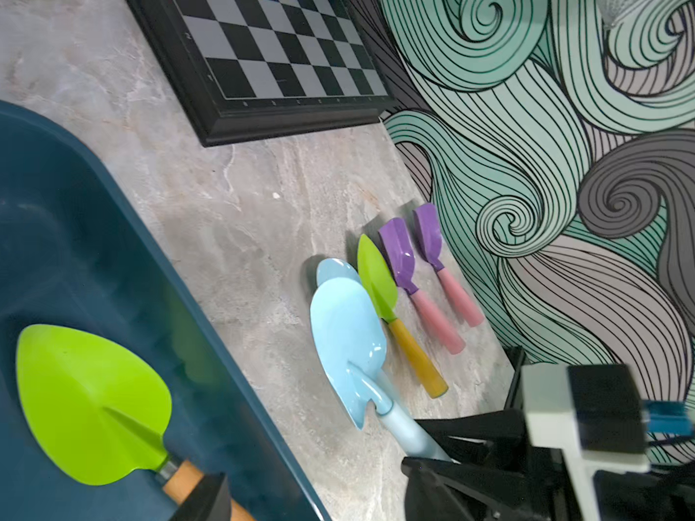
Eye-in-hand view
if the hand moves 50 centimetres straight ahead, does it still fall short of the green blade at (378, 284)
Return a boolean.
False
how far is the pale blue shovel at (349, 337) in front of gripper along the direction its pointing
Answer in a sentence.
The axial distance from the jaws to the pale blue shovel at (349, 337) is 12.3 centimetres.
I need to line up with the green blade at (378, 284). How far sideways? Answer in a sentence.
With respect to the gripper tips, the lateral displacement of the green blade at (378, 284) is 7.9 centimetres right.
Would the tool's pointing direction hit within 2 centimetres of the pale blue shovel at (349, 337)? Return a boolean.
False
